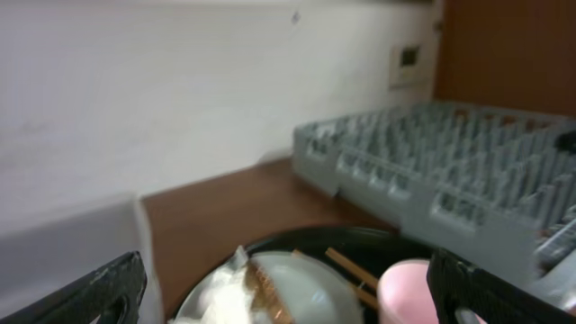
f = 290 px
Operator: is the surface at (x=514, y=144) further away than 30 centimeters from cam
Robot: yes
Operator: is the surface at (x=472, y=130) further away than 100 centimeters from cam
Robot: no
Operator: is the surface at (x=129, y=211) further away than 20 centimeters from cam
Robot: yes
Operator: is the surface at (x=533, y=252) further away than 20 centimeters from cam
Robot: yes
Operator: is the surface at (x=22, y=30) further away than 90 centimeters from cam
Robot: no
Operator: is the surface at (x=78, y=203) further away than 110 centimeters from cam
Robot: no
